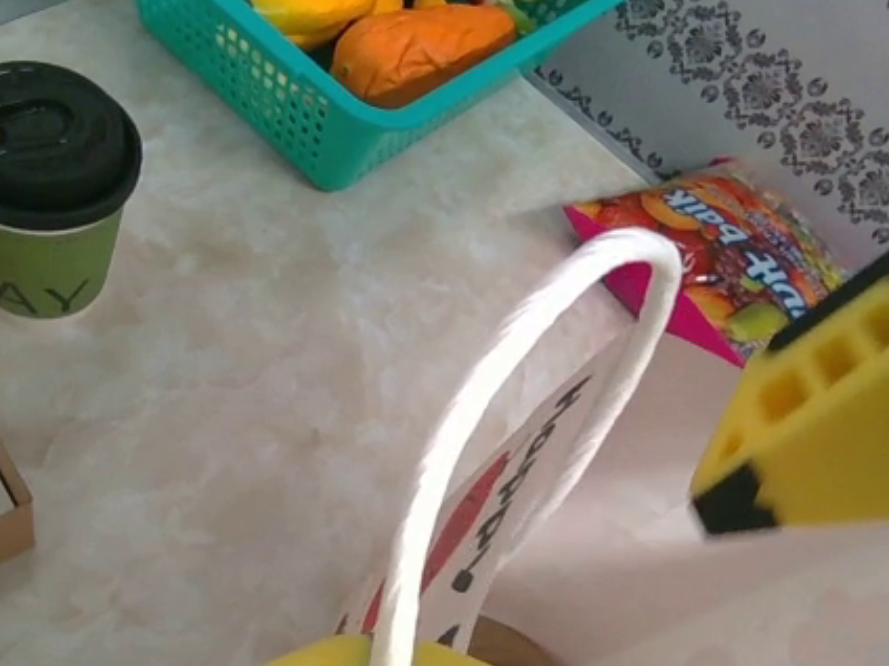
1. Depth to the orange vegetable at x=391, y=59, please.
0.515 m.
